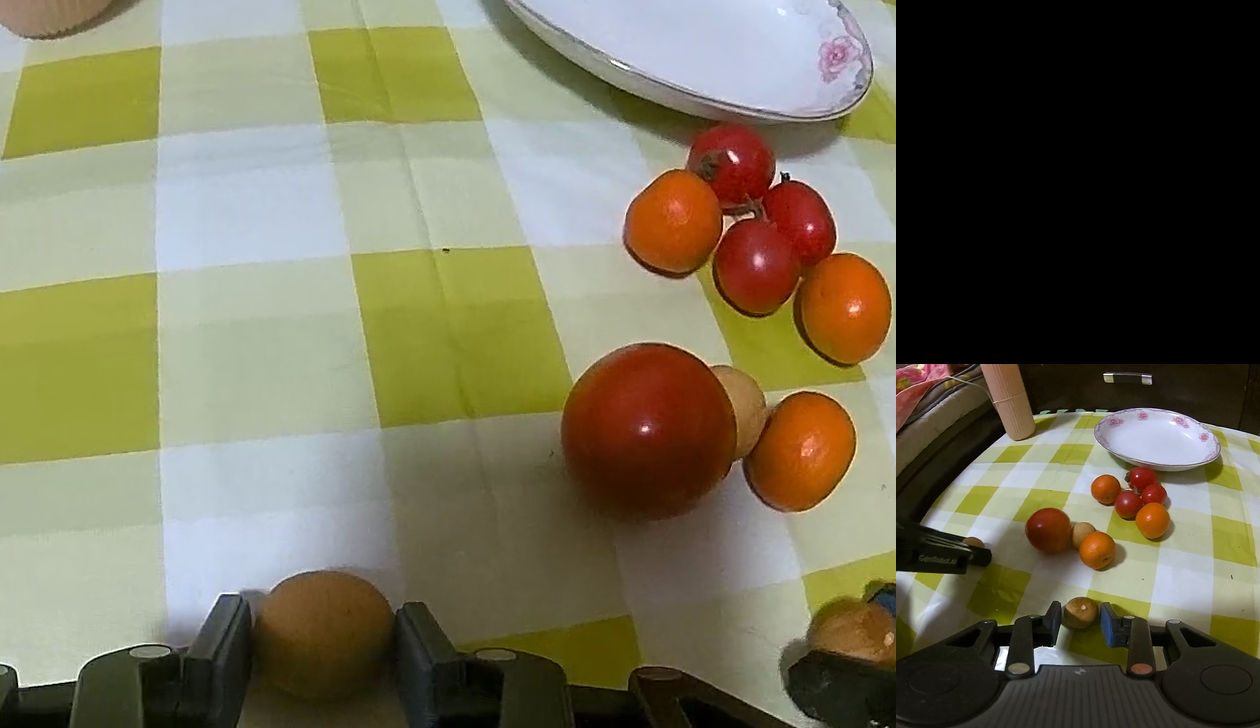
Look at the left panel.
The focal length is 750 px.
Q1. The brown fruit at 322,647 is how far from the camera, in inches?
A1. 5.3 inches

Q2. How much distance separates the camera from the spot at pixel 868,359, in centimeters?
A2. 21.9 centimeters

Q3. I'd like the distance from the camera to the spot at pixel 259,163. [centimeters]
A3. 22.8 centimeters

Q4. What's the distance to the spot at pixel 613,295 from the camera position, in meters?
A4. 0.224 meters

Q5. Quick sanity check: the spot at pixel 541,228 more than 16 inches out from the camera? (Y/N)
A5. N

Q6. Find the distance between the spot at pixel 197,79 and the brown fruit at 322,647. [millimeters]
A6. 202 millimeters

